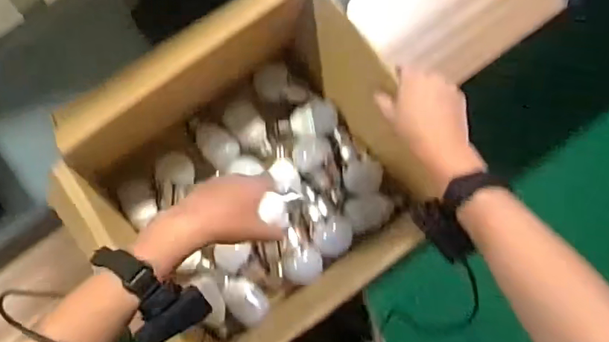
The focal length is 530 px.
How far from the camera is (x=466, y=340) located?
61.7 cm

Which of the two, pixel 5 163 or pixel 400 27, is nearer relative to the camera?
pixel 5 163

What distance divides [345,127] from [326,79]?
0.081 metres

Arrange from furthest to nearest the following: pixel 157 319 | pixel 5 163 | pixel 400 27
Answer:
pixel 400 27 → pixel 5 163 → pixel 157 319

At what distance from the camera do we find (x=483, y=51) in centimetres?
97.8

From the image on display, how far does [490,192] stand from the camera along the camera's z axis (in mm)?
526

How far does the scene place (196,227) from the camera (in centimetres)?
48.3

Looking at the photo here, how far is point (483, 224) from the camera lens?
0.516 meters

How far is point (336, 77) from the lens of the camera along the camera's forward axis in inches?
29.64

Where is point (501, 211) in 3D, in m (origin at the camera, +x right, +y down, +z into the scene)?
(0.171, 0.036, 0.507)

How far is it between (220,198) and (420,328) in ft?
1.102

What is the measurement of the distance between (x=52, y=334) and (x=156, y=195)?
1.159ft

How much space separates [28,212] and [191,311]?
0.435m

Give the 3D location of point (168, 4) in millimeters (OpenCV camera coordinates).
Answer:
(-214, -261, 804)

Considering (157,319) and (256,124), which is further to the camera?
(256,124)

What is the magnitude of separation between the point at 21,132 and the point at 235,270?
38.6 cm

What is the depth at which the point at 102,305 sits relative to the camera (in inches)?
17.89

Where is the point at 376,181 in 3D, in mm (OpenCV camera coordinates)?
(103, 16, 821)

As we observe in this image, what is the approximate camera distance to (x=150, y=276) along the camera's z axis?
0.458 m

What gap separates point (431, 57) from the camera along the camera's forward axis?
3.242ft

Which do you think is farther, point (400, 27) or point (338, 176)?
point (400, 27)

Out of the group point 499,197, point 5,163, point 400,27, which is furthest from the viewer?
point 400,27

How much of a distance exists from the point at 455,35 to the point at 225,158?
0.475 meters
